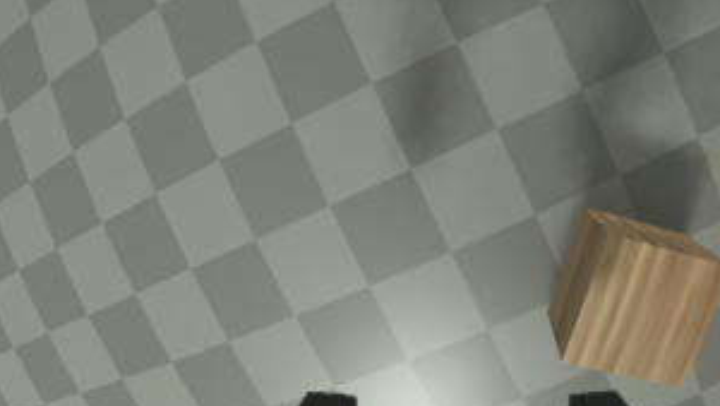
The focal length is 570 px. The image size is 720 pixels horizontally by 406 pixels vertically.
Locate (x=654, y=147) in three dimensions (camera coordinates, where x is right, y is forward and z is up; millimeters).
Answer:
(92, 162, 16)

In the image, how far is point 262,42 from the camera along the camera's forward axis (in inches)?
7.16

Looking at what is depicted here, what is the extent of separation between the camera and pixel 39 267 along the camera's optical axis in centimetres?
22.0

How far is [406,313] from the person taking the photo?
188 mm

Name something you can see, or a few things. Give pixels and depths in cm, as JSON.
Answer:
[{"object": "cube", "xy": [634, 299], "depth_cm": 13.5}]

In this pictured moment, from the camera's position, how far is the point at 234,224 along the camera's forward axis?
0.641 ft

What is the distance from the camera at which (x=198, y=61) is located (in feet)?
0.616

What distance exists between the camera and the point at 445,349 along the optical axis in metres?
0.188

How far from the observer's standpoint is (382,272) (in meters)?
0.187

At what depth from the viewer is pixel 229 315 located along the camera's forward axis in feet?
0.665
